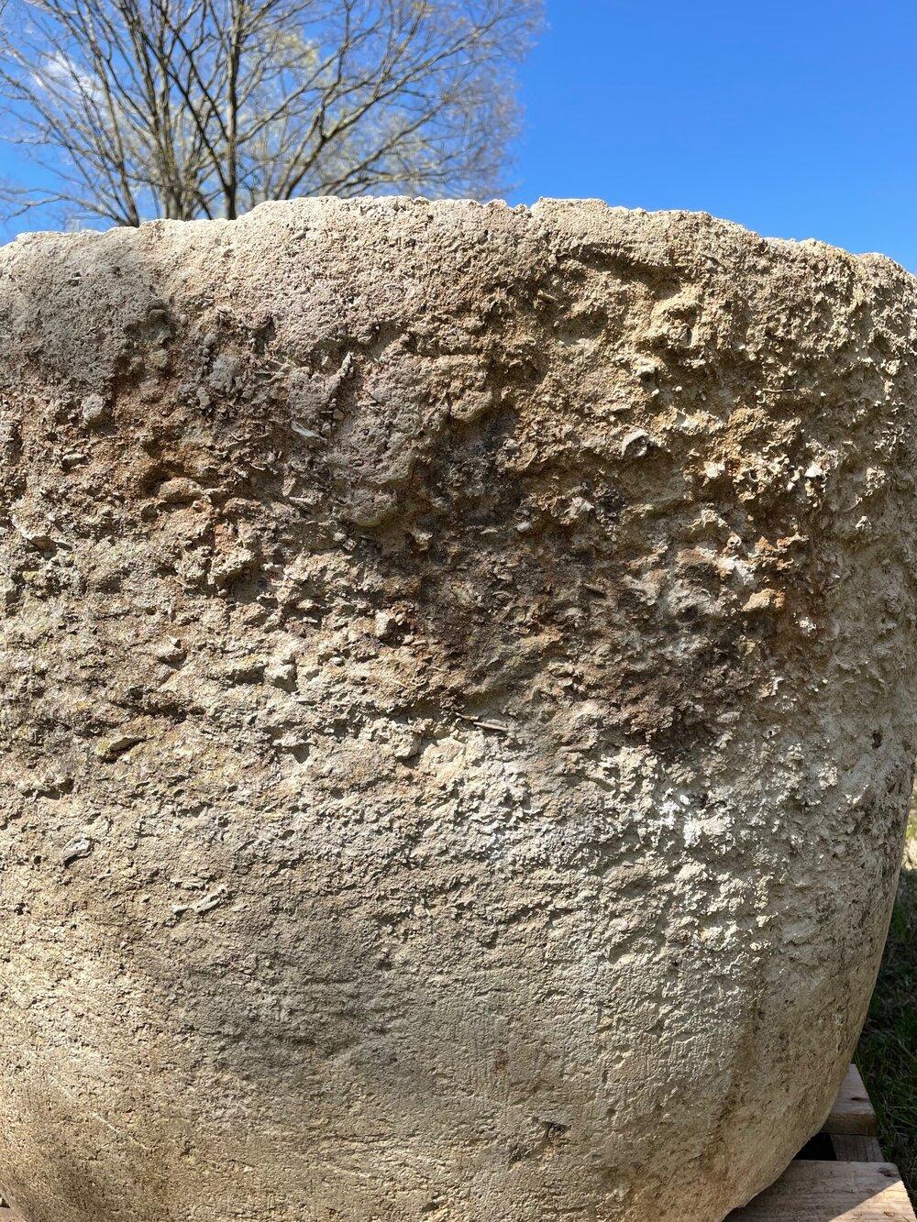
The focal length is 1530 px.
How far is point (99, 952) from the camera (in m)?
1.19
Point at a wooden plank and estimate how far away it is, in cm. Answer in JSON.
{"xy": [853, 1108], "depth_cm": 143.3}
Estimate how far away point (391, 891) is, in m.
1.15
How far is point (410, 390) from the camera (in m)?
1.11
